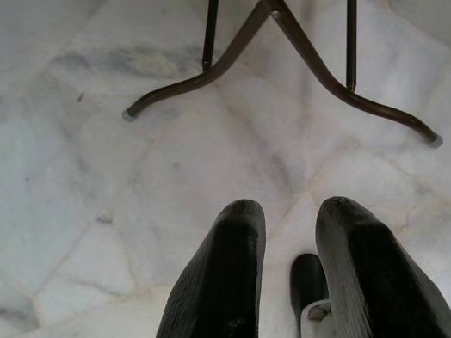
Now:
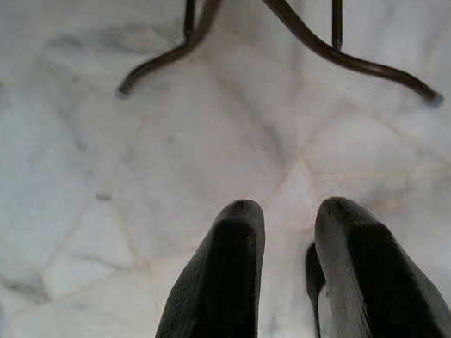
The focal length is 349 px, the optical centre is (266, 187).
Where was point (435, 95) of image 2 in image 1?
[435, 137]
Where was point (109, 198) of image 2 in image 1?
[110, 221]
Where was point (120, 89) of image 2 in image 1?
[128, 112]
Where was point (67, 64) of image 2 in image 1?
[72, 82]
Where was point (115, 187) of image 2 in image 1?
[118, 211]
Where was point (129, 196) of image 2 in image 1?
[132, 220]
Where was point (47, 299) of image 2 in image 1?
[37, 326]
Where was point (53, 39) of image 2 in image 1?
[59, 57]
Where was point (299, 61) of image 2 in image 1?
[309, 96]
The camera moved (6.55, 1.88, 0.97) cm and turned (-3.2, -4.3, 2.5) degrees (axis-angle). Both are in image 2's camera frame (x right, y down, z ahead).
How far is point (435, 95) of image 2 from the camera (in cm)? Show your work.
Same point in image 1: (435, 137)
Lens distortion: small
Without the rotation = (435, 137) rotated by (3.2, 4.3, -2.5) degrees = (468, 106)
Disparity in x = 468 - 435 = 33 px
Pixels from centre = 468 - 266 = 202 px
Depth = (focal length * move right - pixels from centre * move ahead) / disparity = (349 * 6.55 - 202 * 0.97) / 33 = (2285.95 - 195.94) / 33 = 2090.01 / 33 = 63.3 cm
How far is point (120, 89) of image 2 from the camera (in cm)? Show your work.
Same point in image 1: (128, 112)
Lens distortion: small
Without the rotation = (128, 112) rotated by (3.2, 4.3, -2.5) degrees = (152, 99)
Disparity in x = 152 - 120 = 32 px
Pixels from centre = 152 - 266 = -114 px
Depth = (focal length * move right - pixels from centre * move ahead) / disparity = (349 * 6.55 - (-114) * 0.97) / 32 = (2285.95 - (-110.58)) / 32 = 2396.53 / 32 = 74.9 cm
